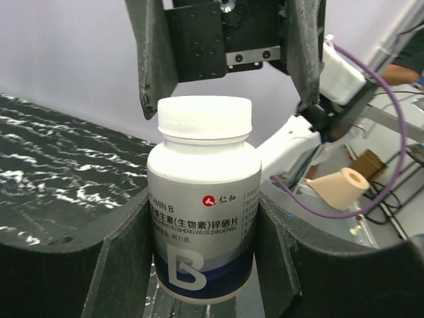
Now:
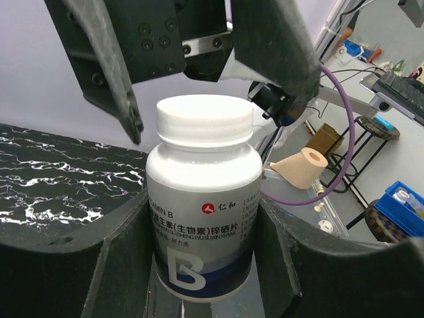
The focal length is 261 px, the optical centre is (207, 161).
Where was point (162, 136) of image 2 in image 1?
moved
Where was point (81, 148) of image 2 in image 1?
[130, 143]
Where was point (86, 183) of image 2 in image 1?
[131, 174]
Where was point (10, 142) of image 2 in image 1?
[71, 130]
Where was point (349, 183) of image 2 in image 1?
[390, 216]
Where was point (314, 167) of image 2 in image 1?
[353, 188]
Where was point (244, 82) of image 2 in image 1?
[290, 95]
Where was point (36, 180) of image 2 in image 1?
[89, 166]
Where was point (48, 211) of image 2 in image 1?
[97, 194]
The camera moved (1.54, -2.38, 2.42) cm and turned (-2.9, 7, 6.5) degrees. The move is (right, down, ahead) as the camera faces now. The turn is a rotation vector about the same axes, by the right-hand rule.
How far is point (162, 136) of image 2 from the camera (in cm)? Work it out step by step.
In image 1: it moved, so can't triangulate
Depth ≈ 9.9 cm
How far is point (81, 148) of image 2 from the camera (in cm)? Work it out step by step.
In image 1: (130, 143)
Lens distortion: small
Without the rotation = (130, 143) rotated by (2.9, -7, -6.5) degrees = (91, 140)
Parallax in x = 91 - 81 = 10 px
Pixels from centre = 91 - 207 = -116 px
Depth = (focal length · move right - pixels from centre · move ahead) / parallax = (261 · 1.54 - (-116) · 2.42) / 10 = (401.94 - (-280.72)) / 10 = 682.66 / 10 = 68.3 cm
